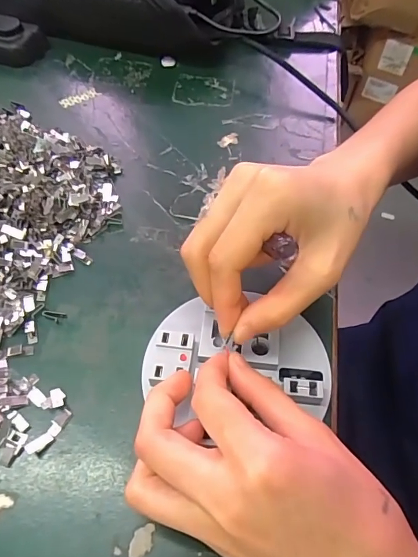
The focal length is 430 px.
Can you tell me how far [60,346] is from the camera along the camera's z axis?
26.0 cm

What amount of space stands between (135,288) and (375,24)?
1.32 metres

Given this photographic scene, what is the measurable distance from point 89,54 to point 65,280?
27.6 cm

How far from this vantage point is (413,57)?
130.5 centimetres

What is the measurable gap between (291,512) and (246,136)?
0.988ft

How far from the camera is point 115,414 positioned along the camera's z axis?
240 millimetres

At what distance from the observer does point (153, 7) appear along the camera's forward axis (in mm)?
387

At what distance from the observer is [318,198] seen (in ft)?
0.67

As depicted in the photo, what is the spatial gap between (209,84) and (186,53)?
0.04m

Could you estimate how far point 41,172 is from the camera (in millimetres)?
321

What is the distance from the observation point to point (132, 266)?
11.58 inches

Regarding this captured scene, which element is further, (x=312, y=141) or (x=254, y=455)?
(x=312, y=141)

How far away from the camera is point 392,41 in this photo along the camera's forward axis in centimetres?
127.9

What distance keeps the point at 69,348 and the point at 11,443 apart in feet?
0.19

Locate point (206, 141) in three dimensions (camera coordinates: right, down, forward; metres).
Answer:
(-0.001, -0.116, 0.364)

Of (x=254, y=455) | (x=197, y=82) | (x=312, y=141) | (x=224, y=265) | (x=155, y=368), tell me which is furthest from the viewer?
(x=197, y=82)

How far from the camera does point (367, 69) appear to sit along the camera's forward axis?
1385 millimetres

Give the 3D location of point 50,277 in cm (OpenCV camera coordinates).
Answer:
(-10.4, 0.0, 28.7)

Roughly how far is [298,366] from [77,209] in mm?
189

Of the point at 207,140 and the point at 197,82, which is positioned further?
the point at 197,82

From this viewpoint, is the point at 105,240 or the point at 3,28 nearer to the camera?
the point at 105,240

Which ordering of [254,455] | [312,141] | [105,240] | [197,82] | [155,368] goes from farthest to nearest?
[197,82] → [312,141] → [105,240] → [155,368] → [254,455]

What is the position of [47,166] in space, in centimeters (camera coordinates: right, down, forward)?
(-11.9, -8.2, 32.2)
